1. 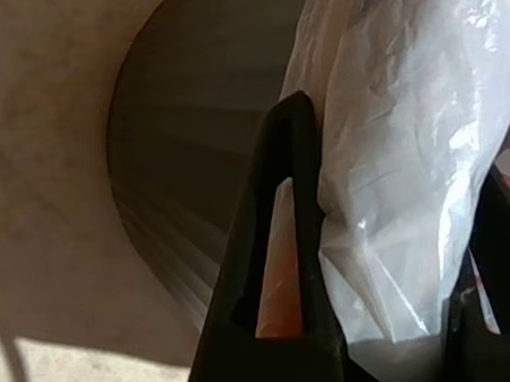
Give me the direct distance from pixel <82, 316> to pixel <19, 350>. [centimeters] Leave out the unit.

3.2

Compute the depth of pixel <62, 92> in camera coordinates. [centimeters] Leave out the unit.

35.2

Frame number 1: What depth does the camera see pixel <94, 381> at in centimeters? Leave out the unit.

37.8

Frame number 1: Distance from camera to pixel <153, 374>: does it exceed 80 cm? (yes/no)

No.

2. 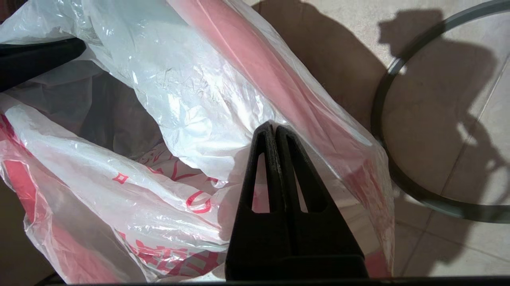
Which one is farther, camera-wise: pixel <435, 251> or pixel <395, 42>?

pixel <435, 251>

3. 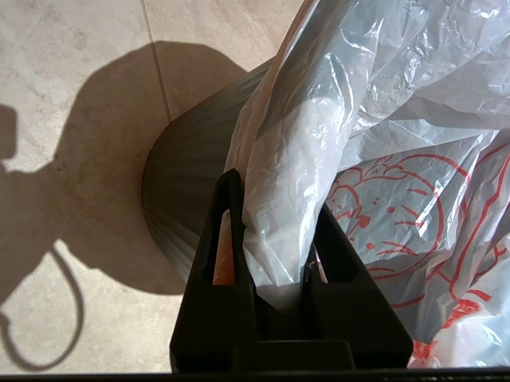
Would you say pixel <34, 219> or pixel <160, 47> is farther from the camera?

pixel <160, 47>

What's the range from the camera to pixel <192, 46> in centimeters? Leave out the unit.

38.6

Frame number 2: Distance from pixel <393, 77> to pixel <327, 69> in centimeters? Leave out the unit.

8.3

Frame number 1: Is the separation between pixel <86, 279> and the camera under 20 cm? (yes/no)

No.

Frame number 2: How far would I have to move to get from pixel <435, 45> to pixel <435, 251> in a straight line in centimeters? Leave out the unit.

28.4

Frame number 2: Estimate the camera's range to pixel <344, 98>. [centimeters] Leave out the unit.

35.6

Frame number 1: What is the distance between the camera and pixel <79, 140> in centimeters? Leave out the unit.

35.8

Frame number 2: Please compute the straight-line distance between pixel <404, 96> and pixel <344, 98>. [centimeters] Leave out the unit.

7.3

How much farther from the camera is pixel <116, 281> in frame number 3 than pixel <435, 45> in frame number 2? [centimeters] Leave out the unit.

7.0

